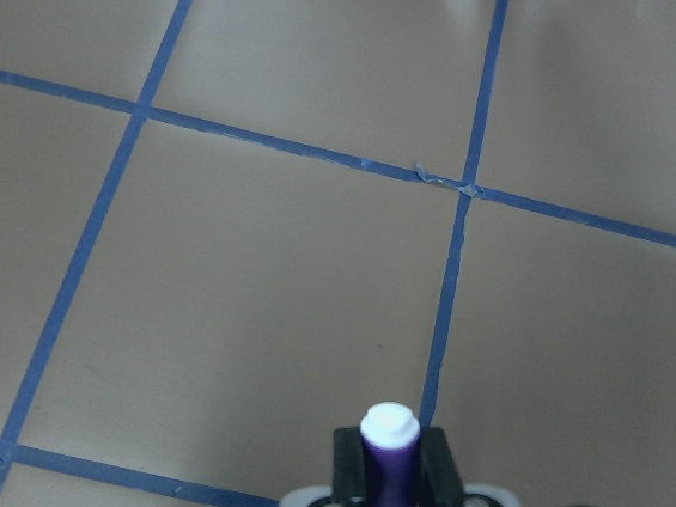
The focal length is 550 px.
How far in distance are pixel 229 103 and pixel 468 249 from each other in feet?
0.675

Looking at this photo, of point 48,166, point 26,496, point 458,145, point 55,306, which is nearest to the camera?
point 26,496

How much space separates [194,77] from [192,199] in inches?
3.92

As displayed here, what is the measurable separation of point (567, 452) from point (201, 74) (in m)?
0.370

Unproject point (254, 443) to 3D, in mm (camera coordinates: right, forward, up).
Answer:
(-52, 341, -117)

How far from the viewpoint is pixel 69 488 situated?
0.324m

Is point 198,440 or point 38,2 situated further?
point 38,2

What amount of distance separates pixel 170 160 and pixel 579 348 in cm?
31.4

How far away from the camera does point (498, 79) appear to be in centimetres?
44.4

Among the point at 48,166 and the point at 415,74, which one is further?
the point at 415,74

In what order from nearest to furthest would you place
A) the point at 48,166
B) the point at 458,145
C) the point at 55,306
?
1. the point at 55,306
2. the point at 48,166
3. the point at 458,145

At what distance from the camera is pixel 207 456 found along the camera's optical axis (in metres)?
0.336

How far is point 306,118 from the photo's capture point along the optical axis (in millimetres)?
417

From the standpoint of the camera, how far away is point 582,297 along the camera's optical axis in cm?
39.2

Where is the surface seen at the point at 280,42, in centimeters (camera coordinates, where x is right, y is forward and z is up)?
(-4.5, 43.6, 16.5)

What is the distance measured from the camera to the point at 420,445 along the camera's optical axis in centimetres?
14.0

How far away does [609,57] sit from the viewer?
462 millimetres

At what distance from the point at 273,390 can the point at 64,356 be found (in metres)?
0.132

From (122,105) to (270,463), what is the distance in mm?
271

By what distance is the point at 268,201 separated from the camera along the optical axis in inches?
15.47

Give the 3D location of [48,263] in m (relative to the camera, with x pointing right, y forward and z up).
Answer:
(-0.189, 0.365, -0.007)

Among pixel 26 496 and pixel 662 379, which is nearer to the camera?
pixel 26 496

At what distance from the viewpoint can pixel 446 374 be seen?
365 millimetres
